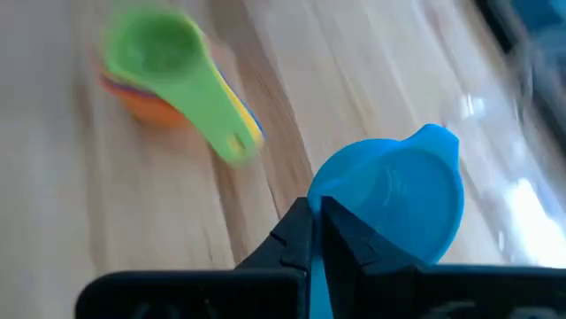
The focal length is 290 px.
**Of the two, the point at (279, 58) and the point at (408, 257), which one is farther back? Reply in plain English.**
The point at (279, 58), by depth.

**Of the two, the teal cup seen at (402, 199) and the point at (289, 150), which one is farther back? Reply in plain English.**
The point at (289, 150), by depth.

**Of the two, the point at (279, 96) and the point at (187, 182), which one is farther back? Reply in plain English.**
The point at (279, 96), by depth.

